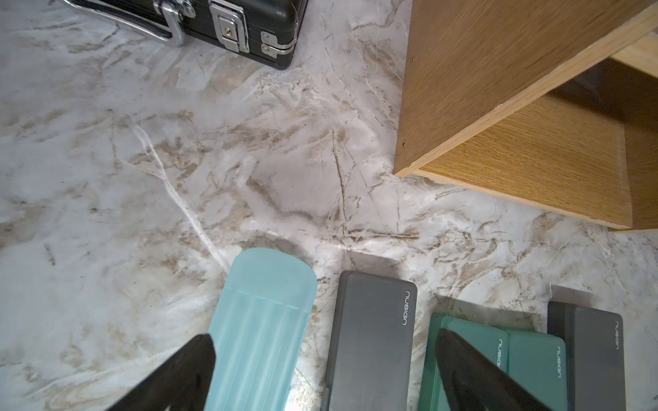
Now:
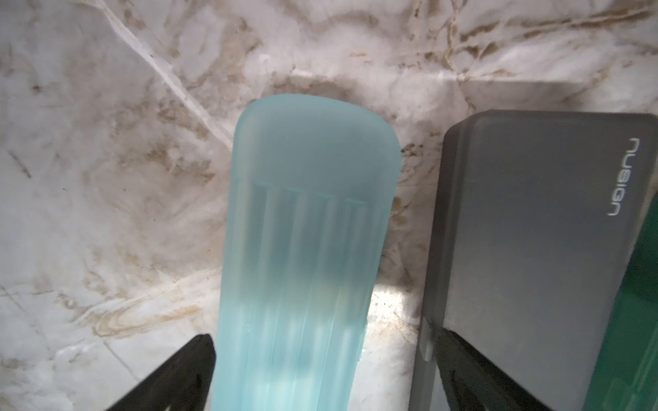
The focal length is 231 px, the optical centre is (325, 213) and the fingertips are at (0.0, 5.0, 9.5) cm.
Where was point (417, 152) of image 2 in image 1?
[327, 281]
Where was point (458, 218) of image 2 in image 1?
[341, 320]
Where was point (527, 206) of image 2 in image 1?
[371, 317]
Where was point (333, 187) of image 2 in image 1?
[281, 298]
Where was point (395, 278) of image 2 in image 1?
[310, 357]
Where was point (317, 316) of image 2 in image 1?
[262, 376]
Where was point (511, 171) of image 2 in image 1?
[363, 299]
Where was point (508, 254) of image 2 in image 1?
[363, 341]
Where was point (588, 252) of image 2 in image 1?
[397, 342]
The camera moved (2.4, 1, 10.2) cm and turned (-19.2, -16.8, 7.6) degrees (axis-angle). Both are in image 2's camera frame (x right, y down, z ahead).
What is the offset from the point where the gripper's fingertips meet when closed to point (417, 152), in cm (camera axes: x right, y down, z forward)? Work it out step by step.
Same point in image 1: (327, 281)
Lens distortion: small, but non-square pixels can throw off triangulation
Depth ≈ 11.5 cm
Right of the camera ≈ 4.6 cm
Down from the camera ≈ -2.8 cm
From the fingertips = (right, down, depth) − fingertips = (4.6, -2.8, 11.5) − (0.0, 5.0, 9.5) = (4.6, -7.8, 2.0) cm
Between the fingers? no
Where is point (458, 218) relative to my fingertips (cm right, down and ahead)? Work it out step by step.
Same point in image 1: (341, 320)
Lens distortion: small
With the camera's turn undone = (341, 320) rotated by (19.2, 16.8, -7.6) degrees = (417, 232)
Shift in x = 417 − 458 = -41 px
Pixels from centre = 417 − 325 = 92 px
Depth = (focal length × move right − pixels from centre × move ahead) ÷ shift = (231 × 2.4 − 92 × 10.2) ÷ (-41) = (554.4 − 938.4) ÷ (-41) = -384 ÷ (-41) = 9.4 cm
Right of the camera = (x − centre x) × depth ÷ focal length = (458 − 325) × 9.4 ÷ 231 = 5.4 cm
Down from the camera = (y − centre y) × depth ÷ focal length = (218 − 213) × 9.4 ÷ 231 = 0.2 cm
From the fingertips = (right, down, depth) − fingertips = (5.4, 0.2, 9.4) − (0.0, 5.0, 9.5) = (5.4, -4.8, -0.1) cm
Between the fingers? no
